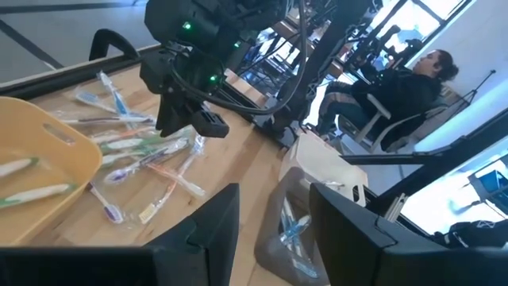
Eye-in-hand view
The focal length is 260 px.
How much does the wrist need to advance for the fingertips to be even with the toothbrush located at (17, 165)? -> 0.193 meters
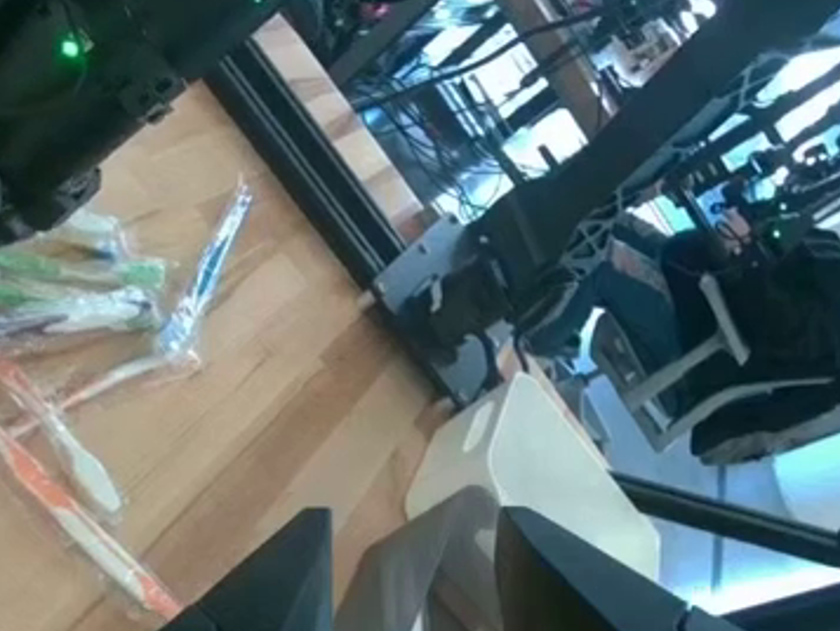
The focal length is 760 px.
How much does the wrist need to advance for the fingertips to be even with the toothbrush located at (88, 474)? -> 0.232 meters
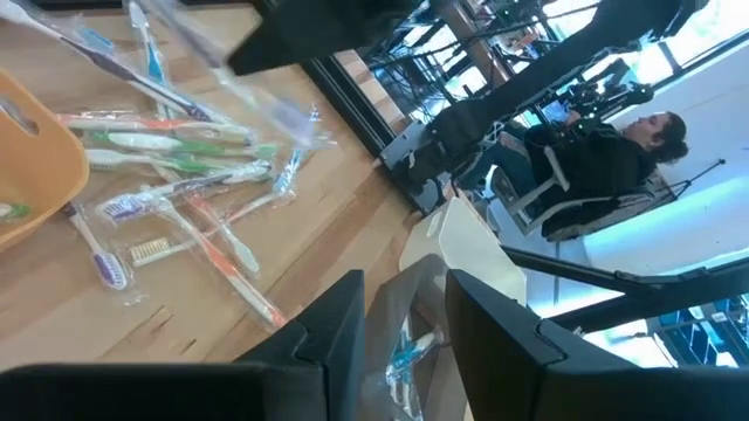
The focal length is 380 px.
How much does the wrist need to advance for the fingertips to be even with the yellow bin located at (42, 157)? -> 0.154 meters
